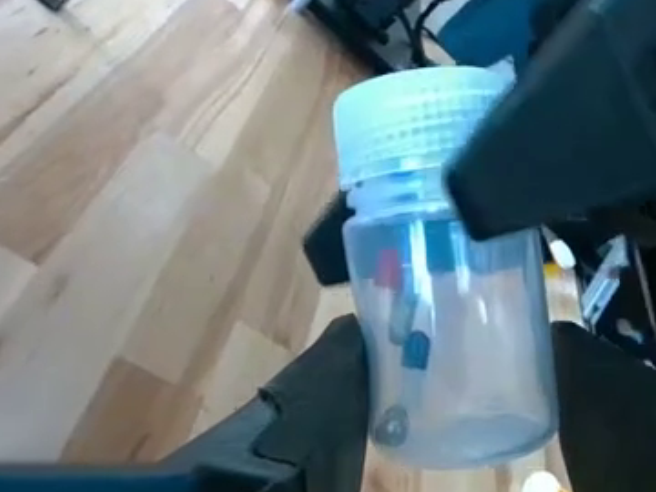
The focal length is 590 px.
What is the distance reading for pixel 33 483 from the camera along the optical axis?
3.7cm

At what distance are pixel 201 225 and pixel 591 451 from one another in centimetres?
27.8

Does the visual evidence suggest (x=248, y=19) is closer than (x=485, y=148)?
No

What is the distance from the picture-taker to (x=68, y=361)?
25.2 cm

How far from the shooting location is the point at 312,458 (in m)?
0.062

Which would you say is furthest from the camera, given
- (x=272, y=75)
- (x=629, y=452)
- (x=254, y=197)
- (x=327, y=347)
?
(x=272, y=75)

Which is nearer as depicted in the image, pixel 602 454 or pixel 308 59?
pixel 602 454

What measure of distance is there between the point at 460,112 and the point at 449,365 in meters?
0.044

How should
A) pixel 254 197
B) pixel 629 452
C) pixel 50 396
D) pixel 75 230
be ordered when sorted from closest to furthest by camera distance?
1. pixel 629 452
2. pixel 50 396
3. pixel 75 230
4. pixel 254 197

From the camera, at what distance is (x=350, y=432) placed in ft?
0.249

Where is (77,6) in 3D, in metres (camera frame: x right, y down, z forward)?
(-0.141, -0.137, 0.360)

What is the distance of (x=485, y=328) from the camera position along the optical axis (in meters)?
0.097

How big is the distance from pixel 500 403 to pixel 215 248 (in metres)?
0.252

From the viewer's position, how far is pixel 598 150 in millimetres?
100

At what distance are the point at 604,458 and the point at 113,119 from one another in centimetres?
31.4

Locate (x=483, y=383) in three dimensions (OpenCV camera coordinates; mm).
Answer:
(26, 23, 97)

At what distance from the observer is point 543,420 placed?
0.099m

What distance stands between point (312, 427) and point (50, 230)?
0.241m

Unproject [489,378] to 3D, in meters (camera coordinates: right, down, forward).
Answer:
(0.027, 0.022, 0.097)

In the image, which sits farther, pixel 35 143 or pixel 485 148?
pixel 35 143

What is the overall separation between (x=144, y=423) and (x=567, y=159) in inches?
8.52

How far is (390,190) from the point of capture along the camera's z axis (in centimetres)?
10.2

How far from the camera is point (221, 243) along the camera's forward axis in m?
0.336
